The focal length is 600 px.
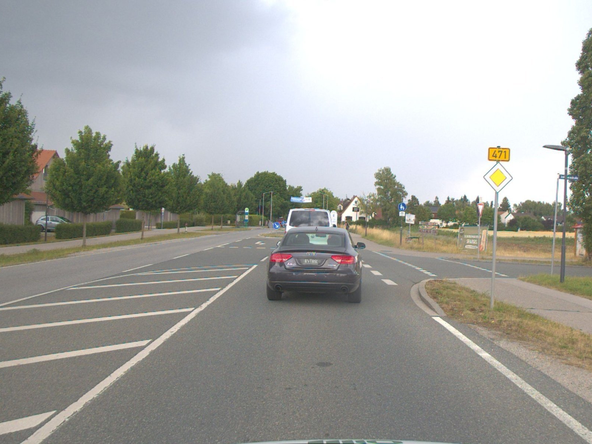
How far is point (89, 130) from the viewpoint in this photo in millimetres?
35763

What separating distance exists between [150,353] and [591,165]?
28373 mm

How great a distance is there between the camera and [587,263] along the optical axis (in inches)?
1200

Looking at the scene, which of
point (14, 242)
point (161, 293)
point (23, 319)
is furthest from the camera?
point (14, 242)

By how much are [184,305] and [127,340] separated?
3093mm

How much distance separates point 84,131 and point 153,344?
31.5m

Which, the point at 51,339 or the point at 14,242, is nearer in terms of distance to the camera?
the point at 51,339

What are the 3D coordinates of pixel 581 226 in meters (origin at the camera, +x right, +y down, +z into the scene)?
(15.22, 0.23, 31.16)

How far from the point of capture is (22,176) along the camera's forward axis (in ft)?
78.0

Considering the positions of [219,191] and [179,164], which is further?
[219,191]

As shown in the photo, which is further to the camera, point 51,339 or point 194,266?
point 194,266

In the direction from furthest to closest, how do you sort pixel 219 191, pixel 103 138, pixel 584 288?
pixel 219 191 → pixel 103 138 → pixel 584 288

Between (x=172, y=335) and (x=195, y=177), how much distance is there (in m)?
52.7

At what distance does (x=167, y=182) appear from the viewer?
156 feet

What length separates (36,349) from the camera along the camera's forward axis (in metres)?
7.07

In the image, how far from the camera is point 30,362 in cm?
646

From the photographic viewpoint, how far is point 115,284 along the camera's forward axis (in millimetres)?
14116

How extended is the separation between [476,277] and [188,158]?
43.9 metres

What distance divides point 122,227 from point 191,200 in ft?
25.4

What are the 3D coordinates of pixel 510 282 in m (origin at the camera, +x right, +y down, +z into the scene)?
(6.72, 1.80, 18.50)

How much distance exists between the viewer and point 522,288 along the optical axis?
16.4 meters

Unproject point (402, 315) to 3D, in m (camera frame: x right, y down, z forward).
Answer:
(1.74, 1.46, 9.76)

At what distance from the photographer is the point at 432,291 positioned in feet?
41.8
